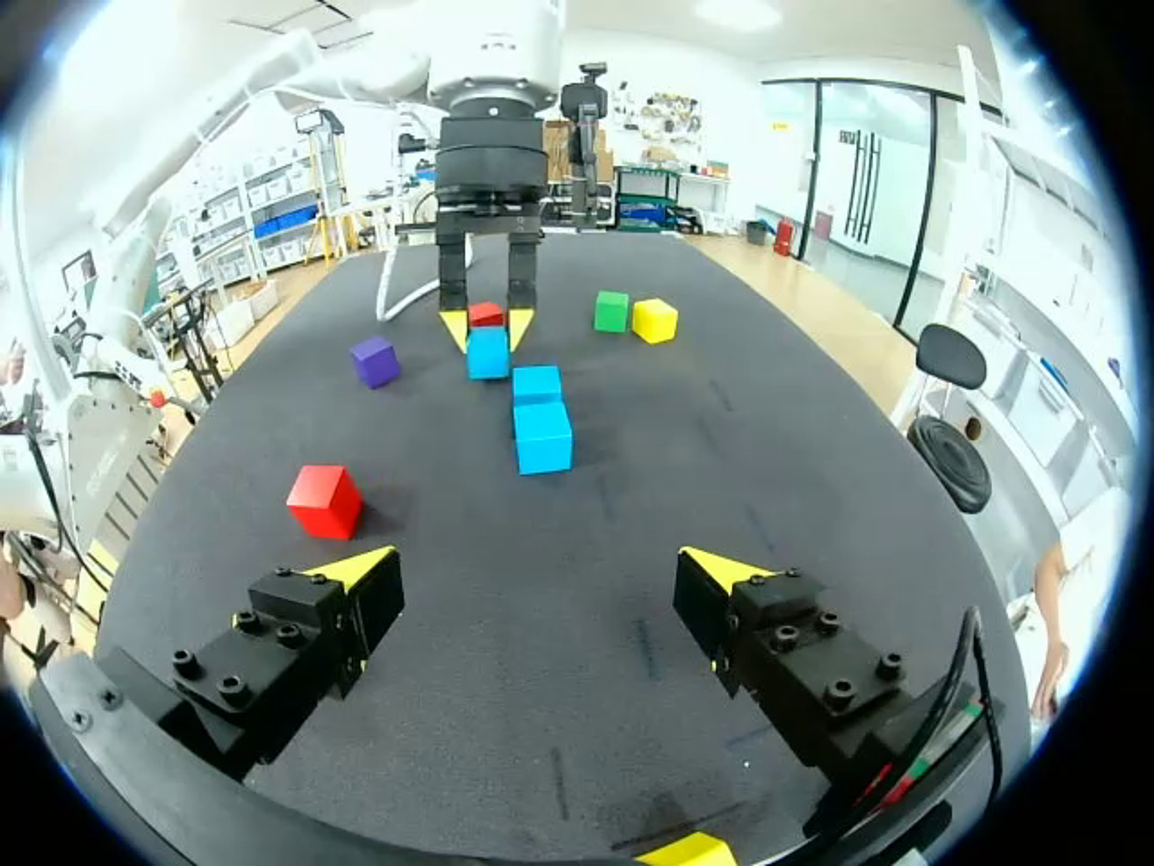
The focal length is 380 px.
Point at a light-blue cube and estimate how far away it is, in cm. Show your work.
Position in the image: (543, 424)
Endpoints: (540, 402), (547, 471)
Size in the image = sqrt((547 - 540)**2 + (471 - 402)**2) = 69 px
Real size ~ 4.0 cm
Depth = focal length * real size / size in the image = 380 * 4.0 / 69 = 22.0 cm
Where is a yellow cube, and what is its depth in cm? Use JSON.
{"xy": [655, 320], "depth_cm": 32.9}
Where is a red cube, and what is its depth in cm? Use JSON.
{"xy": [321, 500], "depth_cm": 16.8}
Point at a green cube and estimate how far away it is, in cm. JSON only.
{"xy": [610, 316], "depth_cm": 35.1}
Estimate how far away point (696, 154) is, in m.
3.416
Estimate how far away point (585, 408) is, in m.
0.271
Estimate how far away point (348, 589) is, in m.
0.070
